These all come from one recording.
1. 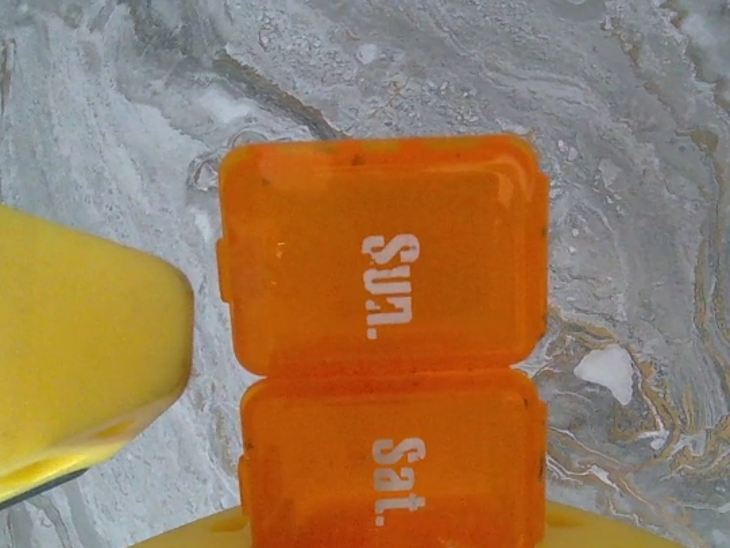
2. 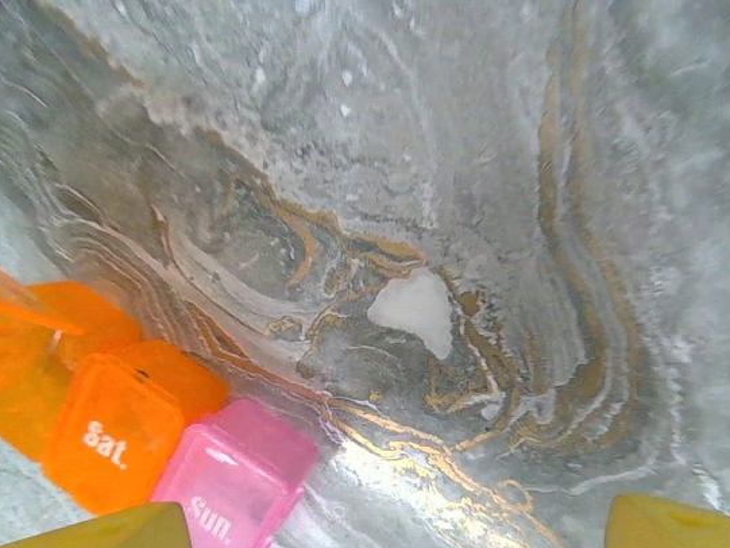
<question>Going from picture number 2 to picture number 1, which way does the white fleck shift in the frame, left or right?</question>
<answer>right</answer>
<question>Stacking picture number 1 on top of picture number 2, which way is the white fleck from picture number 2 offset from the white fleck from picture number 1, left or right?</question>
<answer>left</answer>
